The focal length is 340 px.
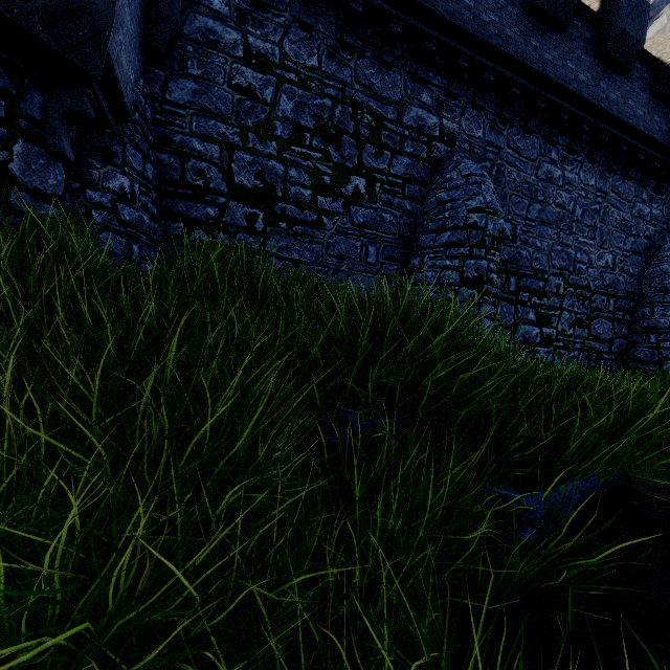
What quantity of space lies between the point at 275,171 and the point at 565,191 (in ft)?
30.8

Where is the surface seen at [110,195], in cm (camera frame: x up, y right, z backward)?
(215, -345, -515)

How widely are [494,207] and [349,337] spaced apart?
708 cm

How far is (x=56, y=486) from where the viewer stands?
1.09m

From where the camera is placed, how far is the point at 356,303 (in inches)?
119

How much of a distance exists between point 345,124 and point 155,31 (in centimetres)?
392

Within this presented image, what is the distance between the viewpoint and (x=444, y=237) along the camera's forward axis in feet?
26.4

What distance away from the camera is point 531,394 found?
3416 millimetres

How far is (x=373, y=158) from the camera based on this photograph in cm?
810

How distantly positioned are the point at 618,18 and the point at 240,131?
11429 mm

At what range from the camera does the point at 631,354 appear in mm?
12453

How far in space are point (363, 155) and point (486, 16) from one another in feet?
16.0

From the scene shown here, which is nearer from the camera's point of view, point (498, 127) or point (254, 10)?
point (254, 10)

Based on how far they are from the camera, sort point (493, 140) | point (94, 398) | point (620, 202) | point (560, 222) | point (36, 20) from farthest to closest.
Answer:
point (620, 202)
point (560, 222)
point (493, 140)
point (36, 20)
point (94, 398)

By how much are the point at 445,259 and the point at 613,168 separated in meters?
8.34

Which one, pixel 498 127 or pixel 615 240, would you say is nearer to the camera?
pixel 498 127

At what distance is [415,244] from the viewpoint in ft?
28.1

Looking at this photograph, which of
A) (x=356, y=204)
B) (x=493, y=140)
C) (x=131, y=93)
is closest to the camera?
(x=131, y=93)

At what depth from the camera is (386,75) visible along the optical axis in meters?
8.06

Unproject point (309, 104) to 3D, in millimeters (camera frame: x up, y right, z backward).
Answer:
(5111, -568, -7418)

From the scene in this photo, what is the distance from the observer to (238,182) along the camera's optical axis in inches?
275

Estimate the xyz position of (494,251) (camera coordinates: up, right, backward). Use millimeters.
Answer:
(1973, 3785, -7941)
